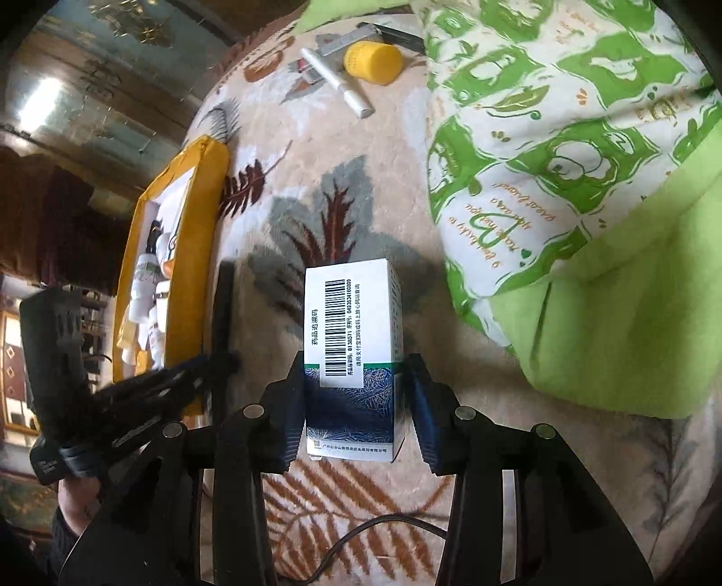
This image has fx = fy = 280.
**Question:** From where the camera sits, does the green patterned pillow at pixel (564, 112) lie nearer than the surface at (205, 176)?
**Answer:** Yes.

**Question:** Estimate, in the real 3D scene, the distance from the green patterned pillow at pixel (564, 112) to the yellow box at pixel (192, 253). (in centimetres) Tell me briefly.
**Answer:** Roughly 29.0 cm in a straight line.

**Question:** Checking: how far is the yellow box at pixel (192, 253) from my camera right now in centimetres? Tell me briefly.
**Answer:** Around 23.4 cm.

